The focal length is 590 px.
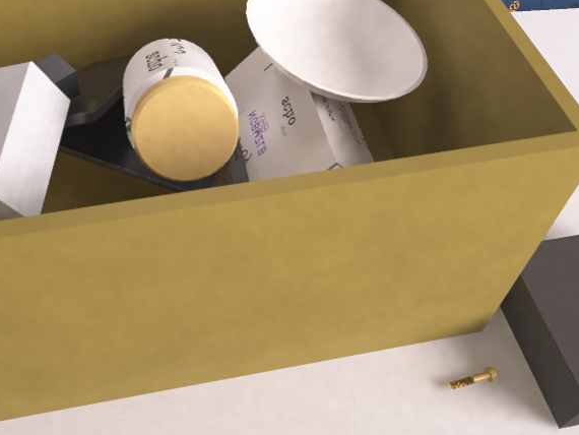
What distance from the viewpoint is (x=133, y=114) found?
354 mm

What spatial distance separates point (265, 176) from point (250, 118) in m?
0.061

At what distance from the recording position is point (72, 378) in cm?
39.9

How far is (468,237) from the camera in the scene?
359 mm

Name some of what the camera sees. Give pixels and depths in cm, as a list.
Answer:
- bolt [475, 378]: 45.4 cm
- bowl [335, 39]: 45.6 cm

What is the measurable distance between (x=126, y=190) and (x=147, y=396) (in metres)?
0.207

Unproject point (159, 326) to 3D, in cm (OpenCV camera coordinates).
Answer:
(-8.2, 6.9, 36.6)

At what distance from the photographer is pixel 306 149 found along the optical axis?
391 mm

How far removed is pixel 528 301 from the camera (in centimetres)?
45.5

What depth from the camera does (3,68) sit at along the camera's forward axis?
1.192 feet

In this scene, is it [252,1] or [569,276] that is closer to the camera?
[252,1]

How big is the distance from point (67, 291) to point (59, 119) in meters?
0.129

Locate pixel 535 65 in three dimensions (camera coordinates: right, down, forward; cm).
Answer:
(14.1, -8.7, 34.6)

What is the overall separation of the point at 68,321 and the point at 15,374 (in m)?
0.076

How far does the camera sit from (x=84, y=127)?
1.579 feet

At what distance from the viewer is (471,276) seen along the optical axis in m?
0.403

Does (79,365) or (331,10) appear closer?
(79,365)
